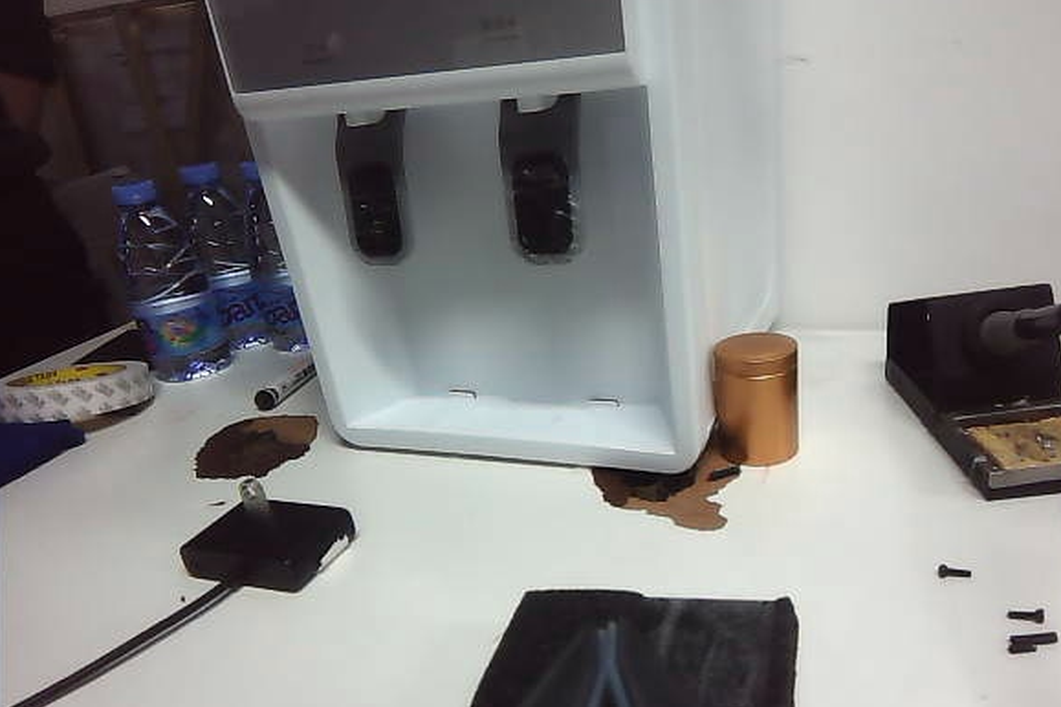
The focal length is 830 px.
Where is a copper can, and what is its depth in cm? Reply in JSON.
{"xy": [754, 378], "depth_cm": 45.2}
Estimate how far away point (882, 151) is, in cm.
60.7
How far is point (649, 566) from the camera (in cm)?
39.8
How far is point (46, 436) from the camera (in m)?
0.599
